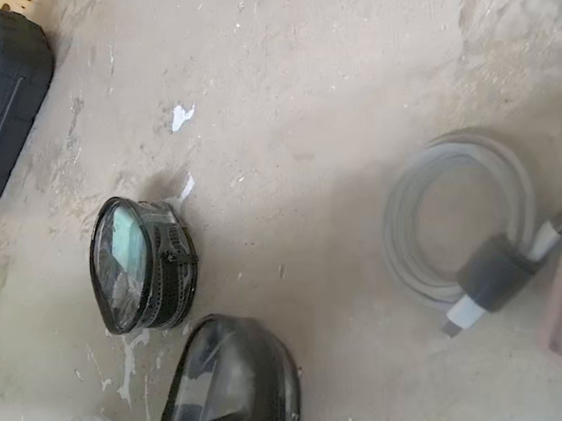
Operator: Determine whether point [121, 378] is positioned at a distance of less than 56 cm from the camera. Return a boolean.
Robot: True
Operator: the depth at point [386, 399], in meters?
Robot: Approx. 0.216 m
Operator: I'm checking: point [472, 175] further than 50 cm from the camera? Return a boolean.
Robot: False
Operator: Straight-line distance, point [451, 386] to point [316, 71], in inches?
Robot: Approx. 7.0 in
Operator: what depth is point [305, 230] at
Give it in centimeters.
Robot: Approx. 26.7 cm
